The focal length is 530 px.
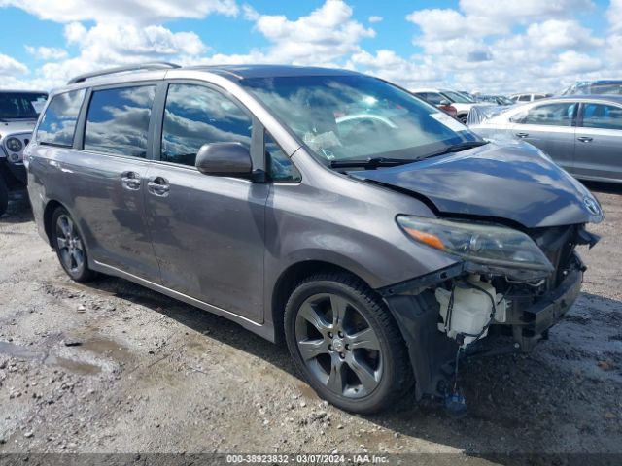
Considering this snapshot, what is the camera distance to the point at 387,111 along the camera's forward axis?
11.9 feet

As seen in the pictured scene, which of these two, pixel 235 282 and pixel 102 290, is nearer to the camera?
pixel 235 282

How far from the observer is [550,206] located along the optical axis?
2.66 m

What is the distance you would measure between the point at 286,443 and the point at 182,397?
0.78 m

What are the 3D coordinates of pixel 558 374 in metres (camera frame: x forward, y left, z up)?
(3.20, -1.48, -0.85)

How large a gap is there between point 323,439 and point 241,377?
801 millimetres

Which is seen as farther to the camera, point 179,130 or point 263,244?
point 179,130

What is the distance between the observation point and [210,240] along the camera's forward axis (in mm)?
3326

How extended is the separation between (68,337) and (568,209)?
3.50 meters

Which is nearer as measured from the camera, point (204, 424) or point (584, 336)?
point (204, 424)

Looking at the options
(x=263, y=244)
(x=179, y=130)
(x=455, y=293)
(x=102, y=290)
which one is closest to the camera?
(x=455, y=293)

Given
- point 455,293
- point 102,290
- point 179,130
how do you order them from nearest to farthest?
point 455,293 < point 179,130 < point 102,290

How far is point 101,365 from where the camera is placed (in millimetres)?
3570

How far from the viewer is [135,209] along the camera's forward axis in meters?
3.83

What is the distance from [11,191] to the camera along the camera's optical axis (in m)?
8.50

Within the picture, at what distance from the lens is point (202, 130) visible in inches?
135

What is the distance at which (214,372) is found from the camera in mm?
3412

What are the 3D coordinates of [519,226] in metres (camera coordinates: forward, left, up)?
(2.56, -1.00, 0.03)

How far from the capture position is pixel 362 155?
306 centimetres

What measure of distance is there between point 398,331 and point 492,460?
2.43 ft

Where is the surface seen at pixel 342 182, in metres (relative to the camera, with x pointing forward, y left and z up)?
(2.76, -0.16, 0.26)

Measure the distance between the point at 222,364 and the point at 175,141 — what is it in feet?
4.99

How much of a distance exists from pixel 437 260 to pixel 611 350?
1840 millimetres
